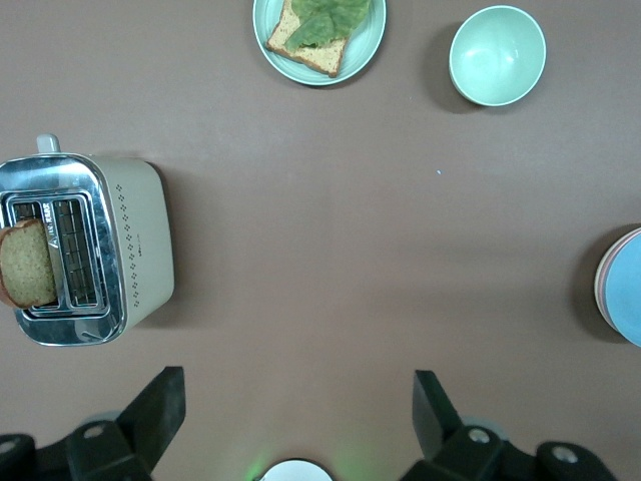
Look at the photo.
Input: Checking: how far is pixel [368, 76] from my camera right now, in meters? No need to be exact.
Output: 0.61
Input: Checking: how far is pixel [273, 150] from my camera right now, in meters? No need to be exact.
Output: 0.63
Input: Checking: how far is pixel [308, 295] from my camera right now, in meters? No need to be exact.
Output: 0.67
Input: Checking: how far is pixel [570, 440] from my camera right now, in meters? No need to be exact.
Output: 0.69
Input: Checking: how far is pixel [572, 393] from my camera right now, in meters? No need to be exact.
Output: 0.68
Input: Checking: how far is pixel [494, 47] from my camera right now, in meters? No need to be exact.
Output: 0.58
